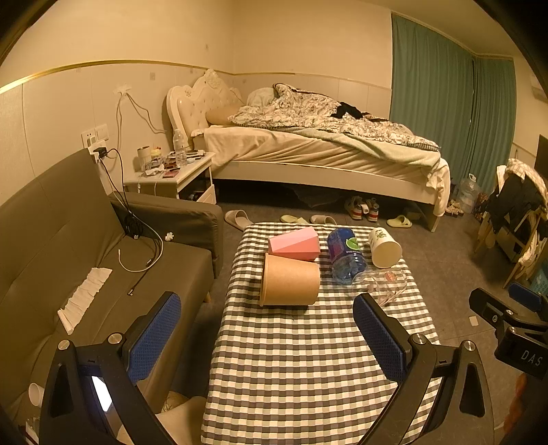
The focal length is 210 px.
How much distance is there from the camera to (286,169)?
4.426 feet

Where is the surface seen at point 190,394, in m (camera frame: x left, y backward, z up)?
(0.286, -0.584, -0.598)

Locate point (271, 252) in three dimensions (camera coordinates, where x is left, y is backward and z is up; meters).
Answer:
(-0.009, -0.411, -0.035)

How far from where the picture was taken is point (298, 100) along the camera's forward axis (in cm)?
161.3

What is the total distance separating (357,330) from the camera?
0.305 m

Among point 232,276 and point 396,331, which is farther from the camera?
point 232,276

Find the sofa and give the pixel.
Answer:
(69, 240)

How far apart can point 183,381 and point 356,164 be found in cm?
151.2

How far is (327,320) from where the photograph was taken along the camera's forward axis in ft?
1.064

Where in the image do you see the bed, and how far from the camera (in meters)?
(308,147), 1.258 meters

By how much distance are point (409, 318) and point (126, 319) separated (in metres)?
0.734

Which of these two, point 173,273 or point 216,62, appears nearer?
point 173,273

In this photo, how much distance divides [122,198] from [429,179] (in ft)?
6.084

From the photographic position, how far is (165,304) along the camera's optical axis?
9.2 centimetres

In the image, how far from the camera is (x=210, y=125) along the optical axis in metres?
1.526

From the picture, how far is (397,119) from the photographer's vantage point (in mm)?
2194

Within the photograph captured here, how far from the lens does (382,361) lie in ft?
0.231

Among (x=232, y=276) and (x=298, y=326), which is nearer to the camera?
(x=298, y=326)

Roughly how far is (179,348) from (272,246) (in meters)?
0.425

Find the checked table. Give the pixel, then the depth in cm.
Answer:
(301,359), 27.1 cm
